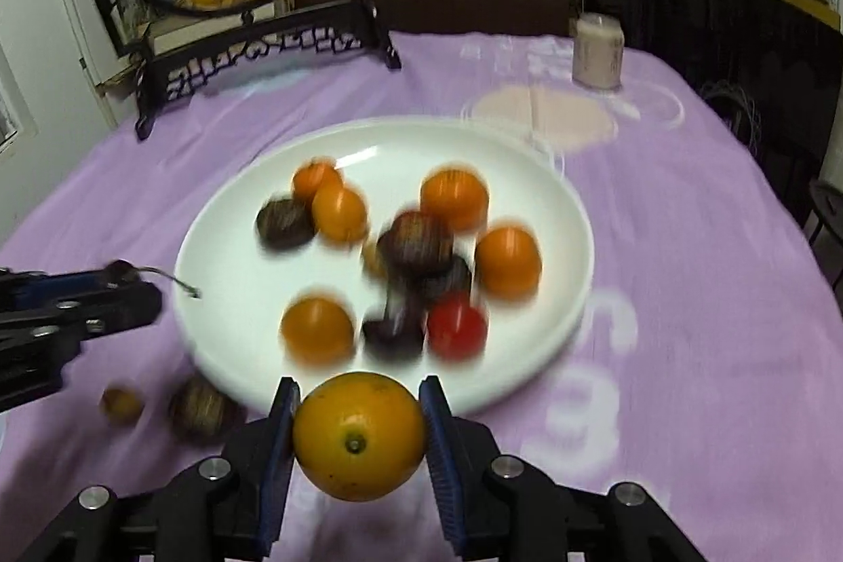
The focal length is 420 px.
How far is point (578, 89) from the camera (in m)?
0.41
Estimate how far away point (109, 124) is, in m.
1.27
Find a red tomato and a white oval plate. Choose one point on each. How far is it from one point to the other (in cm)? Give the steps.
Red tomato: at (456, 322), depth ≈ 18.8 cm
White oval plate: at (230, 328), depth ≈ 23.3 cm
Offset across the image ≈ 12.0 cm
Depth offset = 23.3 - 18.8 = 4.5 cm
Distance = sqrt(offset across the image^2 + depth offset^2) = sqrt(12.0^2 + 4.5^2) = 12.8 cm
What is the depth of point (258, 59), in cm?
54.5
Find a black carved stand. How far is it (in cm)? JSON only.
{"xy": [343, 26], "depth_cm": 52.9}
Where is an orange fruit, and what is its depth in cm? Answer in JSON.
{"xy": [359, 429], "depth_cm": 9.4}
